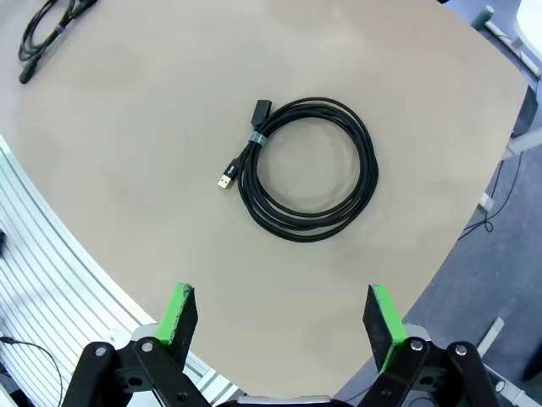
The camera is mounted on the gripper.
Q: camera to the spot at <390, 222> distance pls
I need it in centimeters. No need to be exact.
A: 33 cm
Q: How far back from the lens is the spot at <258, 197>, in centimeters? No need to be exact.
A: 32 cm
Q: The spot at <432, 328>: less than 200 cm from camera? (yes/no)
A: yes
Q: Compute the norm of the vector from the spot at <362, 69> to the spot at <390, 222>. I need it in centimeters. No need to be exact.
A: 19 cm
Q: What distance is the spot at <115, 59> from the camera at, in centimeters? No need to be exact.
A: 36 cm
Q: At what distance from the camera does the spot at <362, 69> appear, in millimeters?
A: 340 mm
